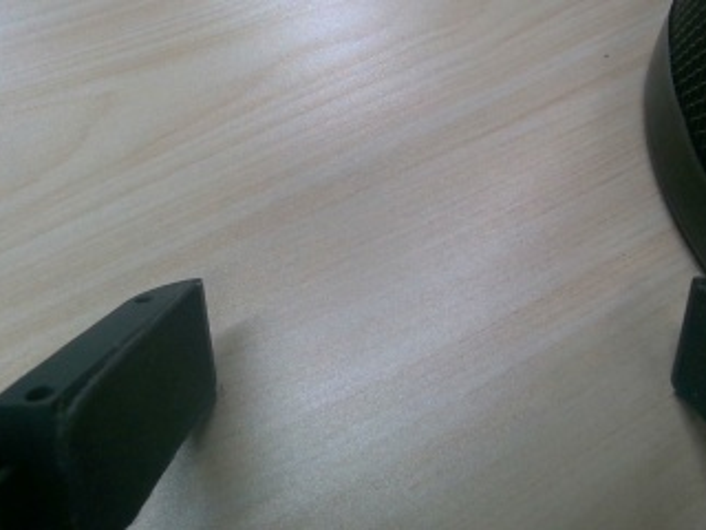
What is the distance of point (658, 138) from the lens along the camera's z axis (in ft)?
0.398

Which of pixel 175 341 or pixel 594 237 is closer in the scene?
pixel 175 341

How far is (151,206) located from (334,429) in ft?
0.247

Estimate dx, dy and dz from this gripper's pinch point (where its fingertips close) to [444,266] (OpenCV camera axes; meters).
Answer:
(0.003, -0.007, 0.006)

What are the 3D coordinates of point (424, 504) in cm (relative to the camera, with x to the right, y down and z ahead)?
(1.5, 5.0, 9.8)

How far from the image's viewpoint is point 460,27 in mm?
149

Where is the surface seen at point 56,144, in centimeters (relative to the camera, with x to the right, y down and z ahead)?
(-8.2, -3.4, 14.1)

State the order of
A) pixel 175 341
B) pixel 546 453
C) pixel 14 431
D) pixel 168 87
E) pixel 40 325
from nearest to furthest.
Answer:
pixel 14 431 < pixel 175 341 < pixel 546 453 < pixel 40 325 < pixel 168 87

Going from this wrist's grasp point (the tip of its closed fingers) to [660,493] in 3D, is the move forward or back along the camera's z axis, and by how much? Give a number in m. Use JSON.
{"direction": "back", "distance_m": 0.018}

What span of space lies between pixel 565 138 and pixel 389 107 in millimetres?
51

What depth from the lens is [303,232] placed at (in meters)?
0.125

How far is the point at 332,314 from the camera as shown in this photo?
0.116 meters

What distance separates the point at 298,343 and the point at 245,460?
2.7cm

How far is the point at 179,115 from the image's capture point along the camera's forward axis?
0.142 metres

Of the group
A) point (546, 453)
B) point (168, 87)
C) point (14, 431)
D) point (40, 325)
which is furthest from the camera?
point (168, 87)

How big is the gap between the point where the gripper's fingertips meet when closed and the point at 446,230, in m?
0.020

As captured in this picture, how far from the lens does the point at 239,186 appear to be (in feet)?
0.430

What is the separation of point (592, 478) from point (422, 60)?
12.1cm

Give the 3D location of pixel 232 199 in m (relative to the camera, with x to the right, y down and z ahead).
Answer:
(-0.031, -0.017, 0.130)

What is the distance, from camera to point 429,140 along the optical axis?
0.436 ft

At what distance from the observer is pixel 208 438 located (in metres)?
0.107

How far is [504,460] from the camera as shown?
9.9 centimetres

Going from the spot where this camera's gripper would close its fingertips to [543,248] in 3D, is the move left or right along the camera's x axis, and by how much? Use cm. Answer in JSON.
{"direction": "right", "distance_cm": 2.9}

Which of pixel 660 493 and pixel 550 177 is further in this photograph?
pixel 550 177

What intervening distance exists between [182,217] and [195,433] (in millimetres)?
55

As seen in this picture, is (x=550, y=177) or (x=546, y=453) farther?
(x=550, y=177)
